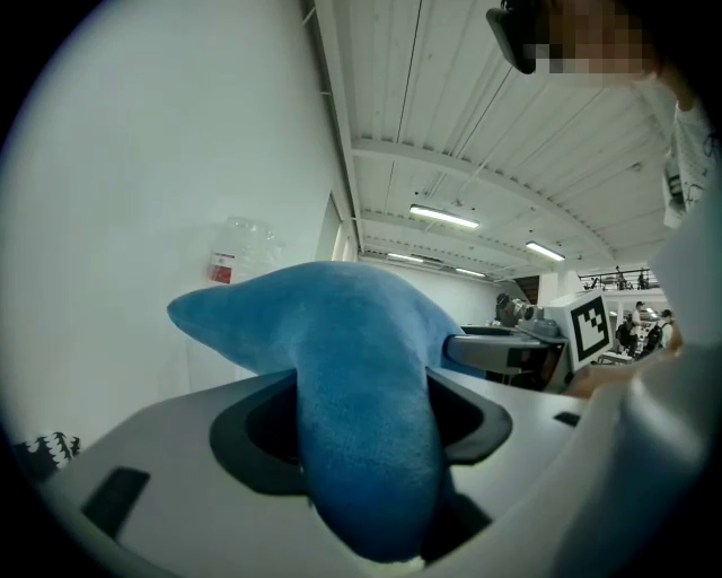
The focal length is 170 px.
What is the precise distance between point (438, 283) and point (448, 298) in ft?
1.951

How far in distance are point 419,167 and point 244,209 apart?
2.147m

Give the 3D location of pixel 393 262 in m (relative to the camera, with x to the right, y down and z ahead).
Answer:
(0.915, -0.828, 5.238)

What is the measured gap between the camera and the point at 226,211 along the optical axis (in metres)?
0.584

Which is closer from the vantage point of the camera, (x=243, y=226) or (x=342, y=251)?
(x=243, y=226)

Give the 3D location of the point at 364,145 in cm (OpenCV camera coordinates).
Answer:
(1.2, -161.4, 157.4)

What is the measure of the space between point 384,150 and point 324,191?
2.659 feet

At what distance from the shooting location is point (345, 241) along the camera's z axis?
3.813 metres

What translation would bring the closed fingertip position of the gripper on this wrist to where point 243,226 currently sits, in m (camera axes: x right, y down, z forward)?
(-0.440, -0.278, 0.405)

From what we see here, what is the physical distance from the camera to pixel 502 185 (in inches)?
60.23

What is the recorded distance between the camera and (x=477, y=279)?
5132 millimetres

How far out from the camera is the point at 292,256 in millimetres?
1321

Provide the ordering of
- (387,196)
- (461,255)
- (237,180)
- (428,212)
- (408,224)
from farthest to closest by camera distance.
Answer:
(461,255), (408,224), (387,196), (428,212), (237,180)

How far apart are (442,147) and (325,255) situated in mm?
2267

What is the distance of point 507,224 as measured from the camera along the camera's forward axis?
251.3 cm

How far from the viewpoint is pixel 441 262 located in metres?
4.856

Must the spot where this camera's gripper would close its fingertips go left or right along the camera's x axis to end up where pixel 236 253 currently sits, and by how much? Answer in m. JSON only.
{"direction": "left", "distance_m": 0.450}

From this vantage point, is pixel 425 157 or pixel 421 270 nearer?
pixel 425 157

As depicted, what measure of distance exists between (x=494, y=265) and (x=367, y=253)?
163.01 inches

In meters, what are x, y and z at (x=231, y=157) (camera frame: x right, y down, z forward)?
(-0.562, -0.560, 0.505)

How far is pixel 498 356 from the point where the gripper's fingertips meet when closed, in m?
0.100

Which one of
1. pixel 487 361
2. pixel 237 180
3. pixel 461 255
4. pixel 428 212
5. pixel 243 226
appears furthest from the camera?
pixel 461 255

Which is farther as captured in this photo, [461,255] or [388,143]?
[461,255]

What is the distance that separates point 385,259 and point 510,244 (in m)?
3.449

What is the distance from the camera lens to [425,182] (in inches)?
84.96

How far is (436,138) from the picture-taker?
4.497ft
